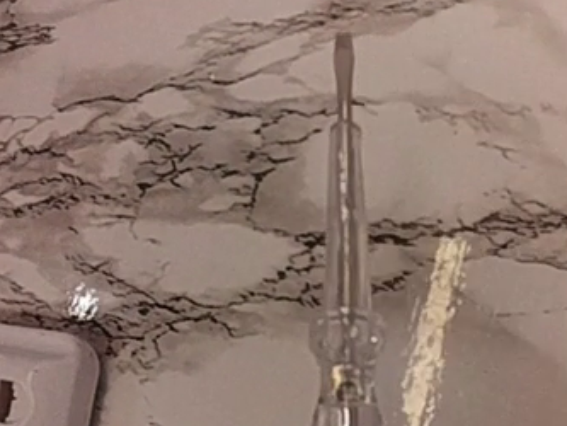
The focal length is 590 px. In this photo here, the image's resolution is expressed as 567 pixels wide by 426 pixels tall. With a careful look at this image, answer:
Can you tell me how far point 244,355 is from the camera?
163mm

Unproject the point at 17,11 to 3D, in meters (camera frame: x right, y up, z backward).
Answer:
(-0.137, 0.106, -0.273)

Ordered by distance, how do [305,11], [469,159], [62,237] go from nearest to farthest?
1. [469,159]
2. [62,237]
3. [305,11]

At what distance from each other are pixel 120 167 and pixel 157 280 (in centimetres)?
4.8

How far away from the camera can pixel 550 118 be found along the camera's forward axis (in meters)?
0.174

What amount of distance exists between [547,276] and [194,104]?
0.436 feet

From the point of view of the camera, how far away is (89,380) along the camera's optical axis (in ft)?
0.526

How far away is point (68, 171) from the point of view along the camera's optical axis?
211 mm

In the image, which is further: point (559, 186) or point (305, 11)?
point (305, 11)

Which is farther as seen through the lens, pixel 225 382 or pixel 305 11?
pixel 305 11

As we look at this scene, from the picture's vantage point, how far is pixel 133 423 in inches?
6.34

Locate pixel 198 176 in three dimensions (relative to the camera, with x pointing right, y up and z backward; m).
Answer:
(-0.028, 0.012, -0.194)

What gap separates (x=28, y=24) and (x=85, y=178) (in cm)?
11.3

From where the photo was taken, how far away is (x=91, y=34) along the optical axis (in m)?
0.245

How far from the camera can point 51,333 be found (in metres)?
0.164

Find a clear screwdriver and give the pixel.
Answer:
(344, 370)

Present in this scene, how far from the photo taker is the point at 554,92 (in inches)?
7.03

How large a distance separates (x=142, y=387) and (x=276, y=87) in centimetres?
11.0
